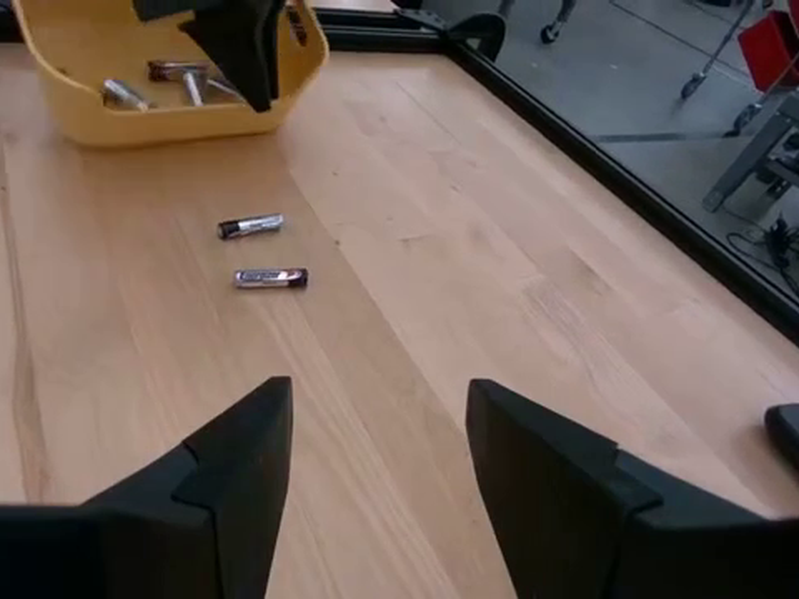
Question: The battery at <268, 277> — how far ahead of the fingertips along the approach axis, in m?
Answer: 0.203

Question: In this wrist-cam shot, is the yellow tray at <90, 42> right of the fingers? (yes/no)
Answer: No

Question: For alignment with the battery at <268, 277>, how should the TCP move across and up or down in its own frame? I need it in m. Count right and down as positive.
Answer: [-0.048, 0.040]

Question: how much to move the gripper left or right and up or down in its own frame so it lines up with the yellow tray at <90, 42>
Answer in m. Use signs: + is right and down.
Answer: [-0.196, -0.100]

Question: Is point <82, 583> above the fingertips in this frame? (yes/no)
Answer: No

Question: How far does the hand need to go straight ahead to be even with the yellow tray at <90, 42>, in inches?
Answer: 13.9

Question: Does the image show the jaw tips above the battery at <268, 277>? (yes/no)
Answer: No

